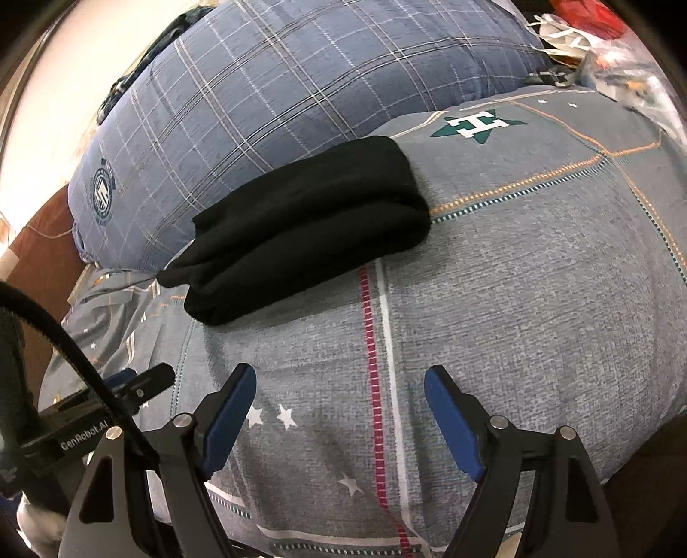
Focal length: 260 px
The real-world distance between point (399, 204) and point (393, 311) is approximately 6.1 cm.
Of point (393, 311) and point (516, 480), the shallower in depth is point (516, 480).
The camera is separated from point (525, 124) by 17.5 cm.
